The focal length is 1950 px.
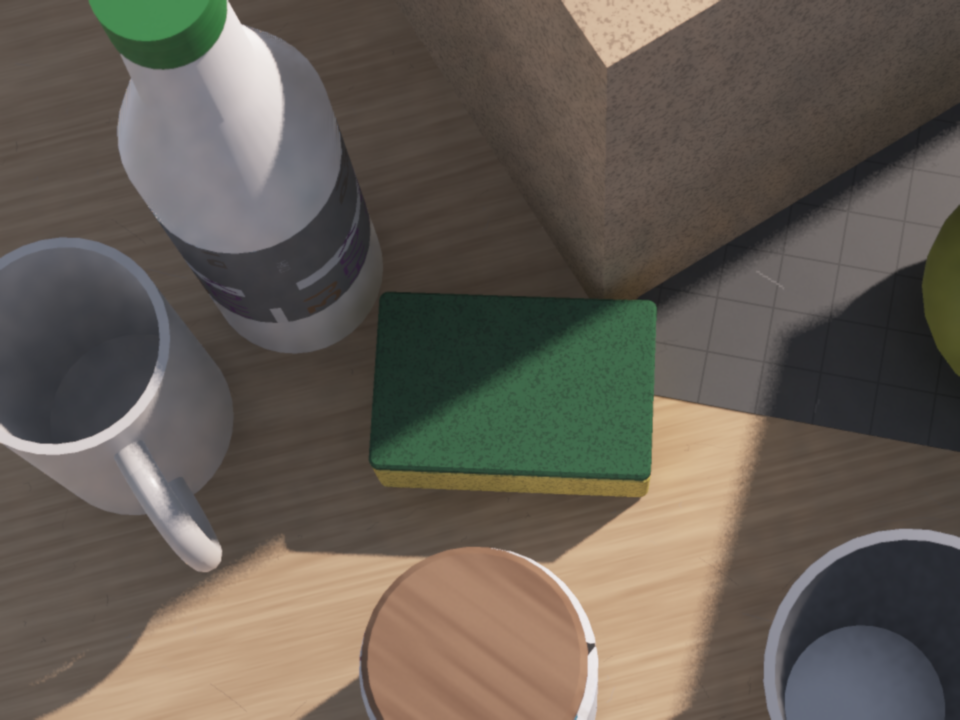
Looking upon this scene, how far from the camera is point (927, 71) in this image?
61.6 cm

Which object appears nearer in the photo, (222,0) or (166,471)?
(222,0)

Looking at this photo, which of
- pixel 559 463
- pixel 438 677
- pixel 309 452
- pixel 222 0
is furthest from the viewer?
pixel 309 452

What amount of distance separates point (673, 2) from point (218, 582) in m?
0.284

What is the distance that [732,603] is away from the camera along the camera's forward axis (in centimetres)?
63.9

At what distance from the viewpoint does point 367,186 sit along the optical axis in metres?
0.682

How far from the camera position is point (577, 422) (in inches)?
24.38

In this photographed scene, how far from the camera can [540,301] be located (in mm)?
630

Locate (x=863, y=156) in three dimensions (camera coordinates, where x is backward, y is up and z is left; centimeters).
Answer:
(-66.8, 7.0, -13.1)

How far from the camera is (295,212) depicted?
1.784 feet

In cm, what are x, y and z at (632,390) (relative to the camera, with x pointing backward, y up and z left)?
(-62.1, -1.0, -4.9)

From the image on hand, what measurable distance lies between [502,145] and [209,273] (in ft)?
0.401

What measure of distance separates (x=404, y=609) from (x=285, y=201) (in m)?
0.116

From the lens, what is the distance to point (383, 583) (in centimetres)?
64.7

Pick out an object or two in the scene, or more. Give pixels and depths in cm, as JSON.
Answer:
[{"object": "mug", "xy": [96, 375], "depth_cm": 66.6}]

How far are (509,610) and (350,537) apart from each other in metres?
0.151

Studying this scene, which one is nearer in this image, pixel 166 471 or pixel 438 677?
pixel 438 677

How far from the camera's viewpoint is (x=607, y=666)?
636mm
